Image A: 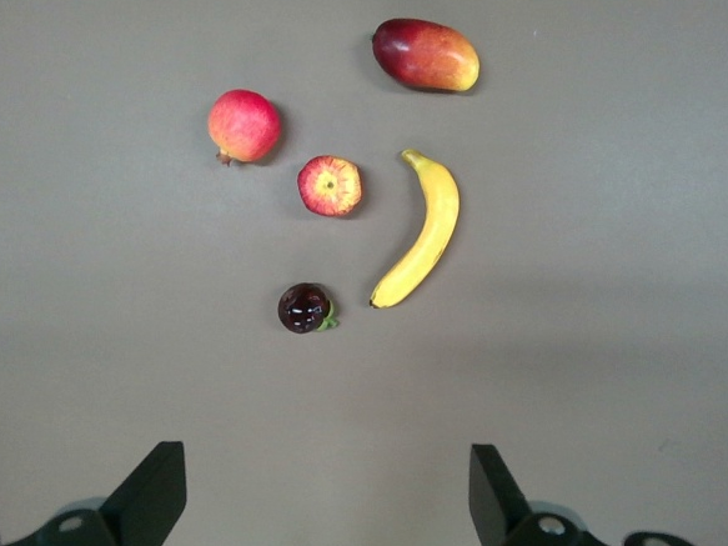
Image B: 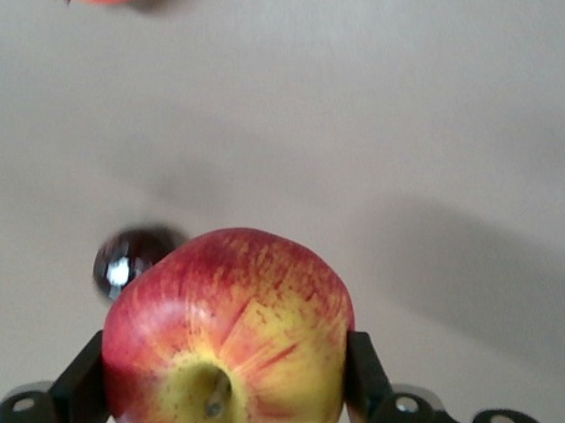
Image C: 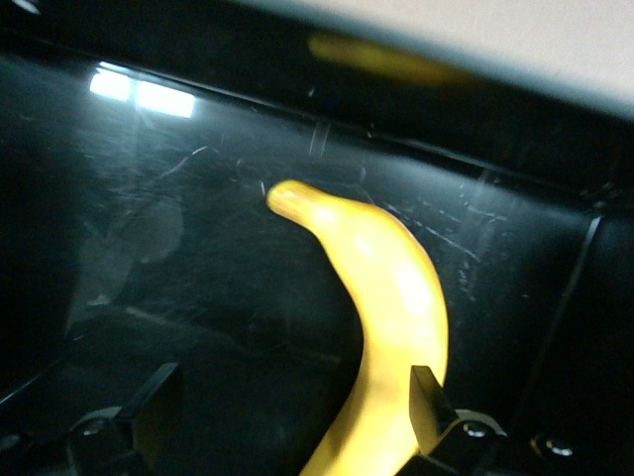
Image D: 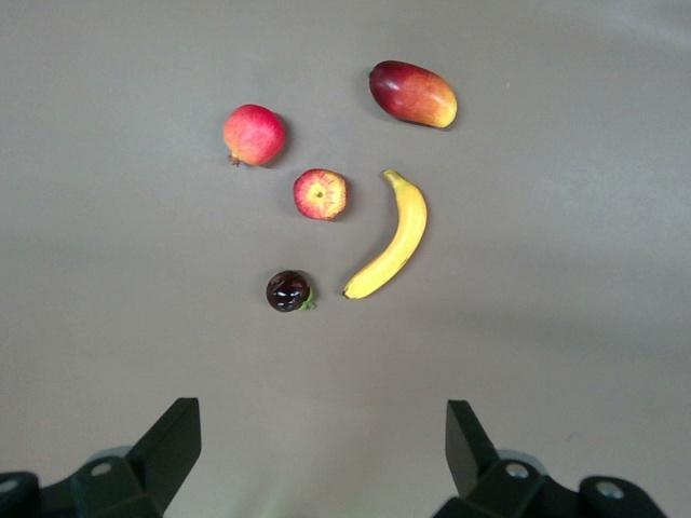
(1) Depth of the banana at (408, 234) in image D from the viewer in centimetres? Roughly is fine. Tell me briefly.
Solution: 57 cm from the camera.
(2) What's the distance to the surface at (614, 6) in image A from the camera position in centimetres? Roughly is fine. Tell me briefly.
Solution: Depth: 55 cm.
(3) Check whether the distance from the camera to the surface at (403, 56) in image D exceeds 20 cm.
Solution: yes
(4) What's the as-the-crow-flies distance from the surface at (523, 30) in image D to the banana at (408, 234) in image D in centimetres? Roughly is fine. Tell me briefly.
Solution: I'd say 31 cm.
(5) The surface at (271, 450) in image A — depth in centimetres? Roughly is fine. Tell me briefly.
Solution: It's roughly 64 cm from the lens.
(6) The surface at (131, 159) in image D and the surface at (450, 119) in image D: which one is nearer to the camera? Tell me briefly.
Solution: The surface at (450, 119) in image D, it seems.
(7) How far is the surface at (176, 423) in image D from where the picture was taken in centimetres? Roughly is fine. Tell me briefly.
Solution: Estimated at 13 cm.
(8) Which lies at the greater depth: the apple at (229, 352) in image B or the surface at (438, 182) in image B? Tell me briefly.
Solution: The surface at (438, 182) in image B, by depth.
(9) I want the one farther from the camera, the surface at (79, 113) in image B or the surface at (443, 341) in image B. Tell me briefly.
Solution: The surface at (79, 113) in image B is deeper.
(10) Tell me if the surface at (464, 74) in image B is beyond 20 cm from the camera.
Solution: yes
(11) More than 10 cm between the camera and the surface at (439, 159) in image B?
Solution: yes
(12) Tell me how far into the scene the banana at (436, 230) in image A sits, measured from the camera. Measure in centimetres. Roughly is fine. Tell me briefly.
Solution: Maybe 56 cm.
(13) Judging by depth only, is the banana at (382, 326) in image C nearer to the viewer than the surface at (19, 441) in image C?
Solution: no
